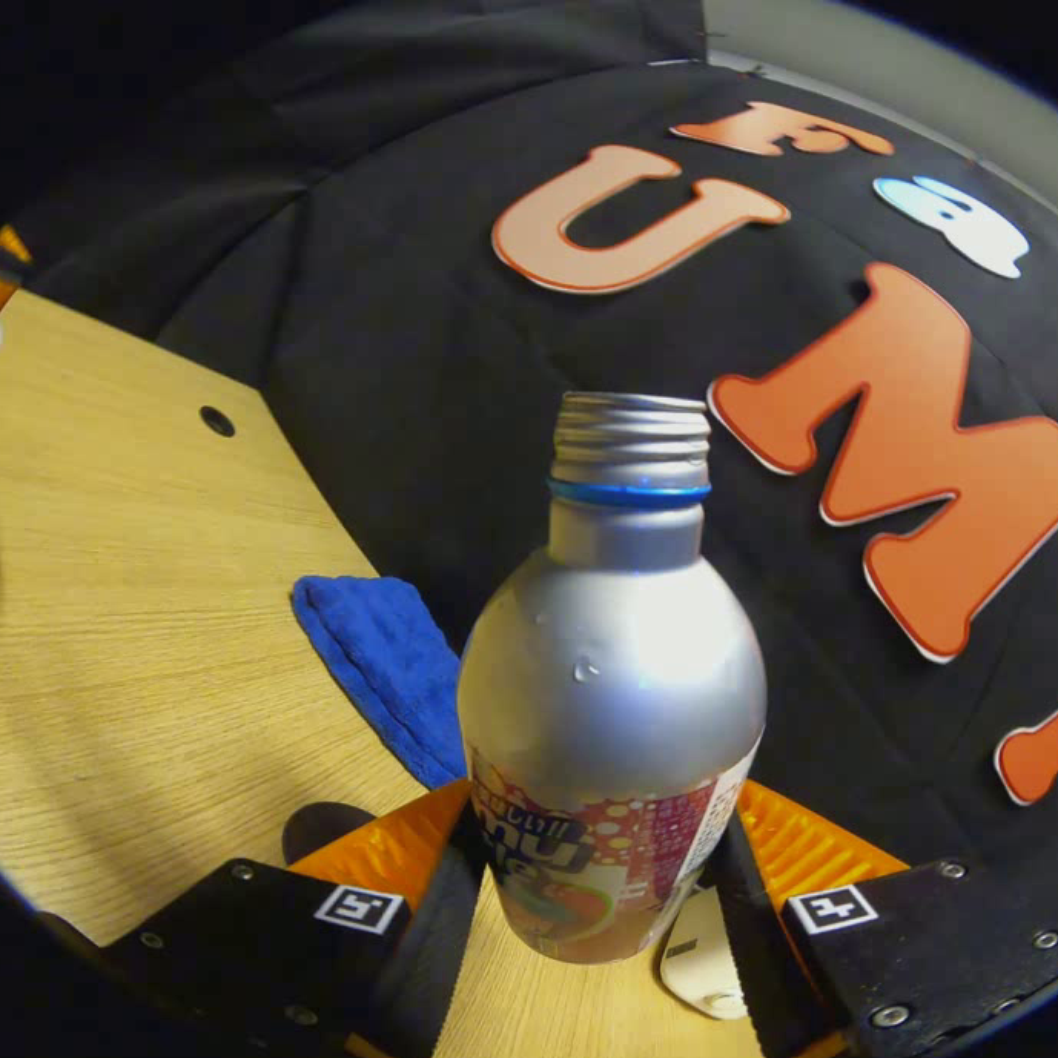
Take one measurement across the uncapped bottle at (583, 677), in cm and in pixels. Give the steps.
Real span ~ 5.7 cm
Edges: (459, 677), (765, 677)
Apparent span = 765 - 459 = 306 px
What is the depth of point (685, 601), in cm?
8.3
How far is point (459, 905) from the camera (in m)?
0.084
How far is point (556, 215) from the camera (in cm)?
43.6
